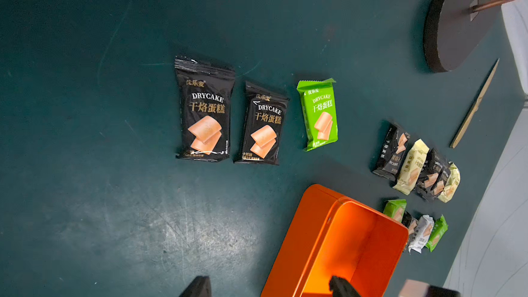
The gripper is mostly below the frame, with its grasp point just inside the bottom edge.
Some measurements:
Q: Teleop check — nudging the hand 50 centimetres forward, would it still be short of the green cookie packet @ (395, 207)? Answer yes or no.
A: No
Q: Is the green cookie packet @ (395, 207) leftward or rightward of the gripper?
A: Right
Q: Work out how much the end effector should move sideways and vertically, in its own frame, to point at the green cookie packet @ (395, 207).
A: 22.0 centimetres to the right / 12.1 centimetres down
